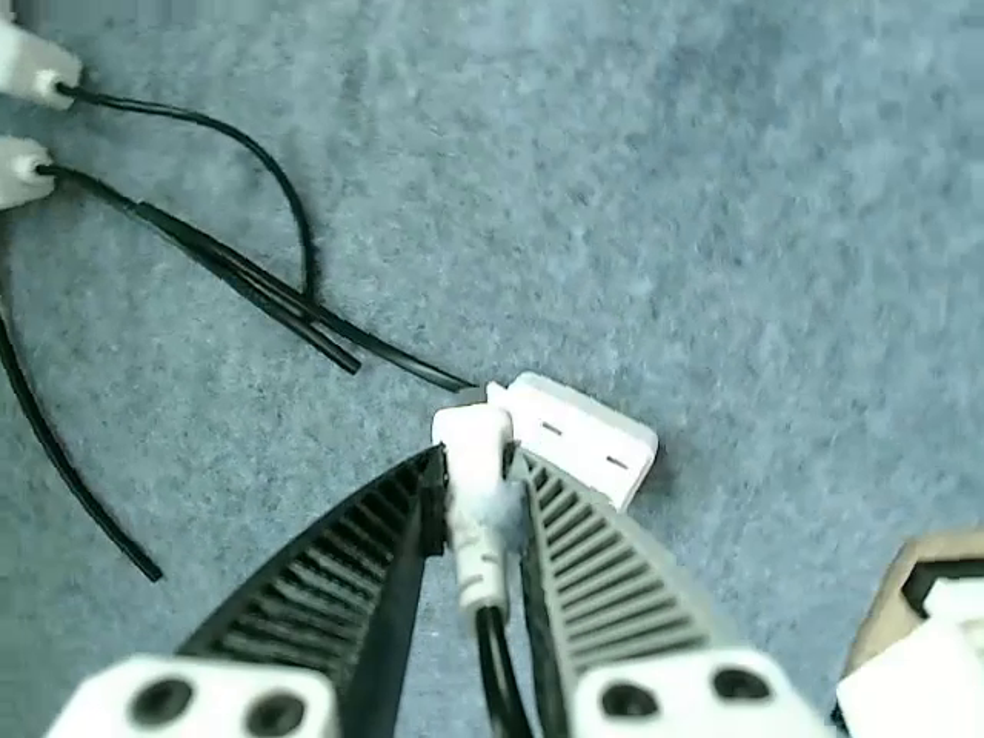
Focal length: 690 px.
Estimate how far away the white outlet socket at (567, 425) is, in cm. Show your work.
Actual size ≈ 4.9 cm
Opposite edges: (508, 386), (645, 476)
Apparent size = √((645 - 508)² + (476 - 386)²) = 164 px
Distance = focal length × actual size / apparent size = 690 × 4.9 / 164 = 20.6 cm
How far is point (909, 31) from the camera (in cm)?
18.0
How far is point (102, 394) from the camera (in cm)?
27.4
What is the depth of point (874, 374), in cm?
20.0
